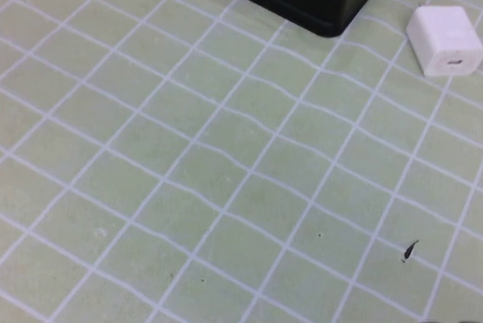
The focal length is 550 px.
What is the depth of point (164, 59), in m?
0.44
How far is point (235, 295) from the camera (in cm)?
34.8
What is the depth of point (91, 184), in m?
0.38
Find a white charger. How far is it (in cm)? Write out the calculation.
Position in the image: (445, 38)
Endpoints: (429, 5), (460, 75)
Size in pixels = √((460 - 429)² + (75 - 5)²) = 77 px
Actual size ≈ 6.6 cm
Distance = focal length × actual size / size in pixels = 550 × 6.6 / 77 = 47.1 cm
